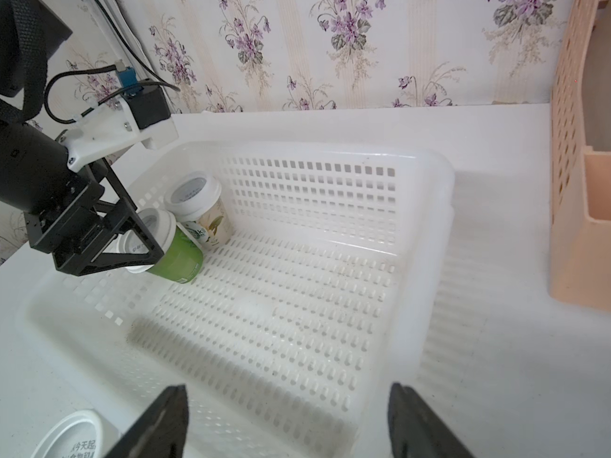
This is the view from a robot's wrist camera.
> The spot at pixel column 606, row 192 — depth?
253 millimetres.
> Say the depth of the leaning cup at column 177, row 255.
348 millimetres.
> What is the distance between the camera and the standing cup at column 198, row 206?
366 millimetres.
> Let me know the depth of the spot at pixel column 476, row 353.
266 millimetres.
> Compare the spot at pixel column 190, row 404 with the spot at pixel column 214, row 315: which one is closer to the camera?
The spot at pixel column 190, row 404.
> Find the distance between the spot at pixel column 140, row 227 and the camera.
278 millimetres.
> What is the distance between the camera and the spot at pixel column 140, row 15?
676 millimetres.
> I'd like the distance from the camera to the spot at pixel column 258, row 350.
309 millimetres.
